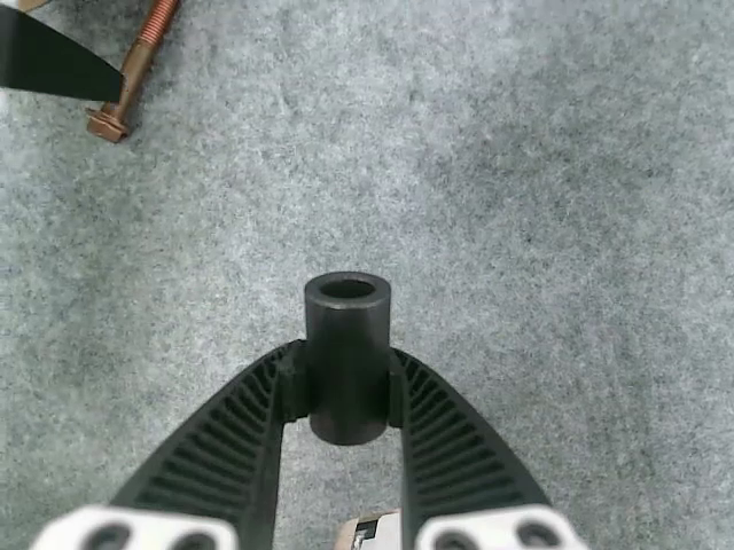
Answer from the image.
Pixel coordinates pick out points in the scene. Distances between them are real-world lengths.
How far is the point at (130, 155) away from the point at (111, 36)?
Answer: about 5.7 centimeters
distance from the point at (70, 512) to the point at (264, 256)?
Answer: about 16.0 centimeters
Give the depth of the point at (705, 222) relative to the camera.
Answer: about 22.1 centimeters
